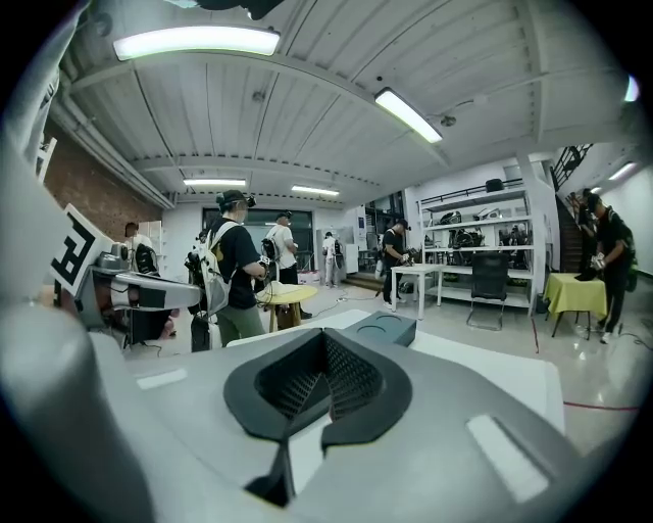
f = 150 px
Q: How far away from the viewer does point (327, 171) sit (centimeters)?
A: 324.8
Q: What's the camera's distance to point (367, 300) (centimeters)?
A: 310.3
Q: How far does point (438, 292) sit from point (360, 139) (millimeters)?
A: 3013
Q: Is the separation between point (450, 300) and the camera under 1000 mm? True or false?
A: false
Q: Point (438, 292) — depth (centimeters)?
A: 243.9
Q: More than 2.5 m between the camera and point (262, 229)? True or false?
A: true
